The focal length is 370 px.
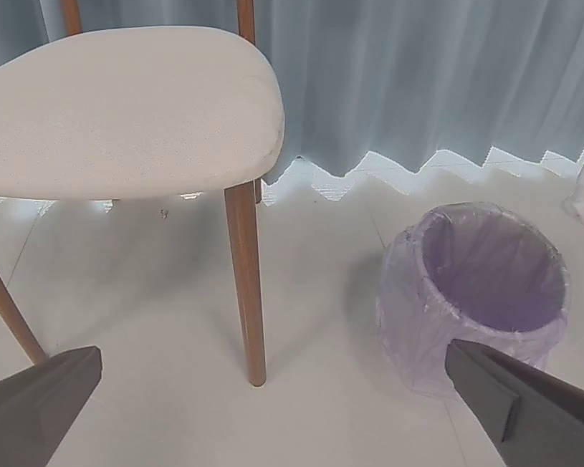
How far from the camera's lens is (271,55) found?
2.184ft

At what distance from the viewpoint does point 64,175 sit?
0.248 m

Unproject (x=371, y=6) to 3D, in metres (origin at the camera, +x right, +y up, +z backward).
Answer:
(0.160, 0.429, -0.620)

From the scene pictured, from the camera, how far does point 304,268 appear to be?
0.812m

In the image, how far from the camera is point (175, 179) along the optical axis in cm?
25.7

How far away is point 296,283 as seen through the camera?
0.786 m

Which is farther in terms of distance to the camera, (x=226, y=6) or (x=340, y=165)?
(x=340, y=165)

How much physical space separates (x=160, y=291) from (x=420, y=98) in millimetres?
748

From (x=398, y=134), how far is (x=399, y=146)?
4.2 cm

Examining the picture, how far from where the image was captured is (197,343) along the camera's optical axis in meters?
0.688

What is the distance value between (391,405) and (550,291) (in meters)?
0.322

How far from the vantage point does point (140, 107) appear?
302 millimetres

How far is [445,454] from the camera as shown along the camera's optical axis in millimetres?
547

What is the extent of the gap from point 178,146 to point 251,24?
0.392 meters

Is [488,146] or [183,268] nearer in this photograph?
[183,268]

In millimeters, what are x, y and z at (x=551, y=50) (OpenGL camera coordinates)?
(636, 411, -720)

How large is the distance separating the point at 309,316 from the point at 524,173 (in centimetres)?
79.4

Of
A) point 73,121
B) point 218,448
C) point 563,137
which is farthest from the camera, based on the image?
point 563,137

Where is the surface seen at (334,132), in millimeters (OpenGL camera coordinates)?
(103, 239, -858)

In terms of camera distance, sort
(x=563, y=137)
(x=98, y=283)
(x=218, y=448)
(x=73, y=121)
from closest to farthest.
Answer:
(x=73, y=121) < (x=218, y=448) < (x=98, y=283) < (x=563, y=137)

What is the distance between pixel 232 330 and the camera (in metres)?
0.709

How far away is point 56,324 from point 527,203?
3.896 ft

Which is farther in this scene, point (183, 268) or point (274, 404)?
point (183, 268)
